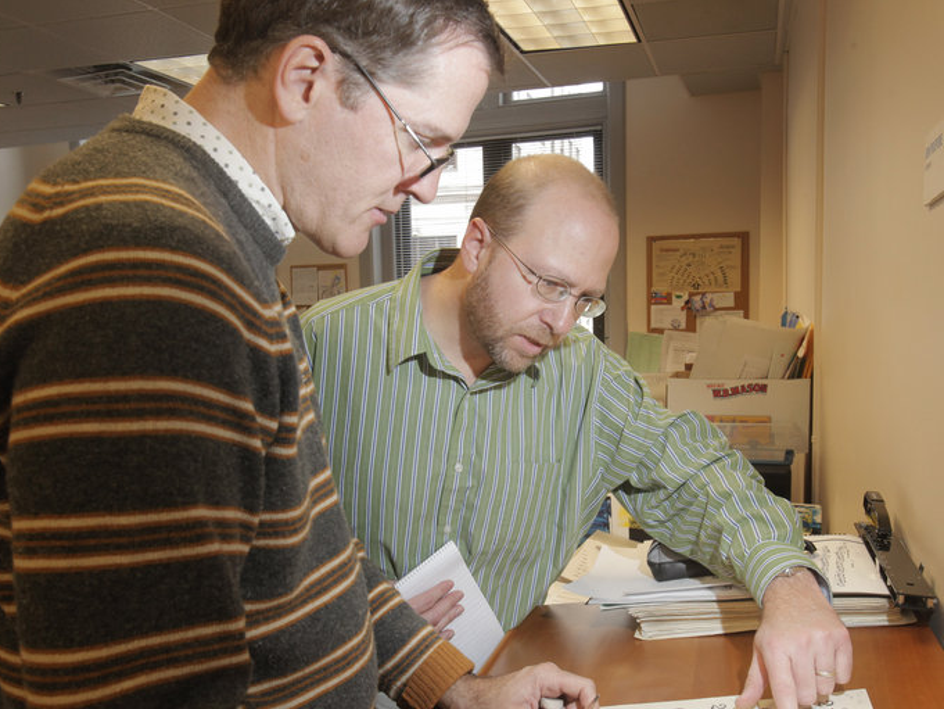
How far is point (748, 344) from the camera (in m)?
3.031
